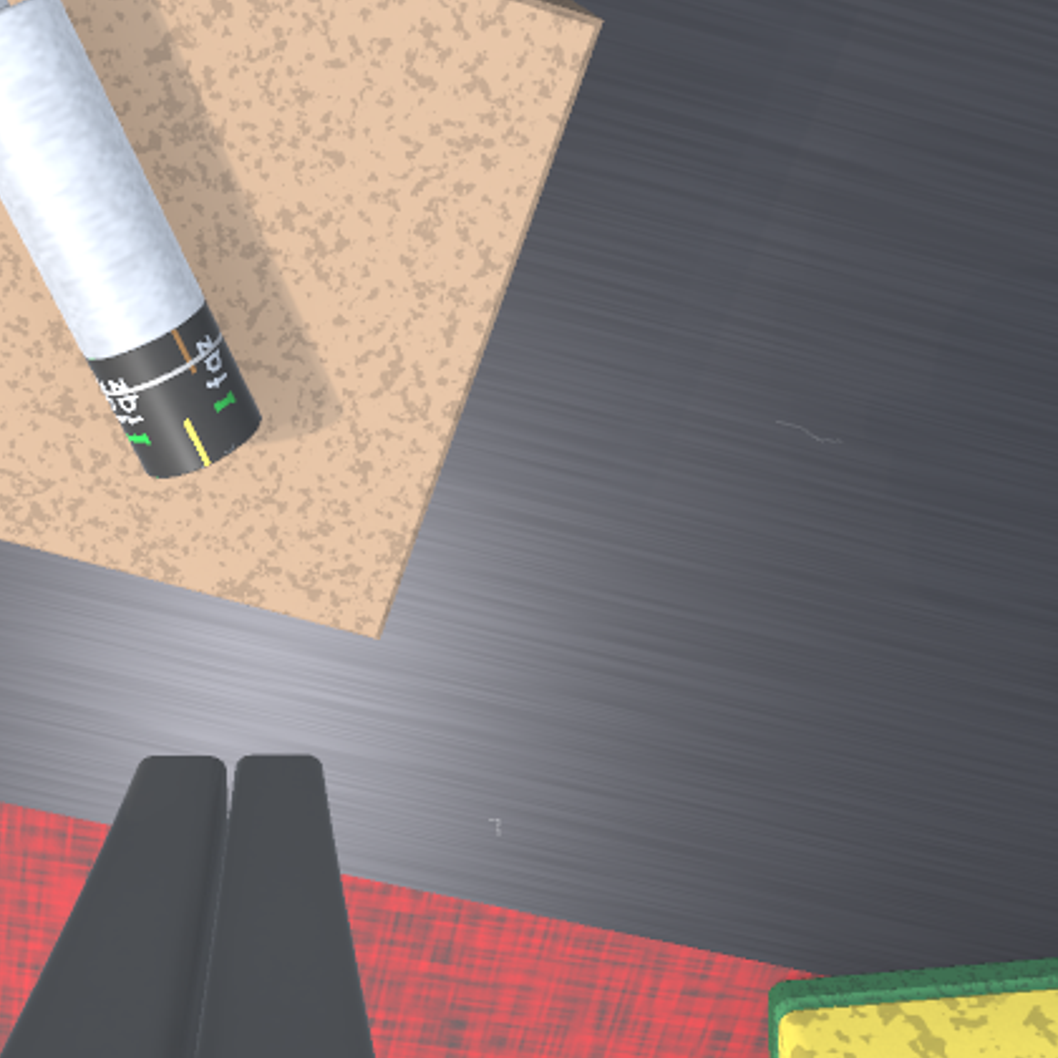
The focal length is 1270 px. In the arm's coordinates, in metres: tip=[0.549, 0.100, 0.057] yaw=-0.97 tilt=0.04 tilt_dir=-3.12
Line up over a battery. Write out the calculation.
Battery: at (94, 230)
Going straight down, the gripper lands at: (280, 484)
Gap right in the picture ≈ -0.016 m
Gap up in the picture ≈ 0.034 m
Picture right, in the arm's axes = (cos(yaw), sin(yaw)) = (cos(-0.97), sin(-0.97)) = (0.565, -0.825)
Picture up, in the arm's axes = (-sin(yaw), cos(yaw)) = (0.825, 0.565)
Move = gap right × picture right + gap up × picture up = -0.016 × (0.565, -0.825) + 0.034 × (0.825, 0.565) = (0.019, 0.032) m
Goal = tip + move = (0.549, 0.100) + (0.019, 0.032) = (0.568, 0.132) m
Length of the move = √(0.019² + 0.032²) = 0.037 m
Lined up to begin with (within 0.02 m)? 0.037 ≥ 0.02, so no
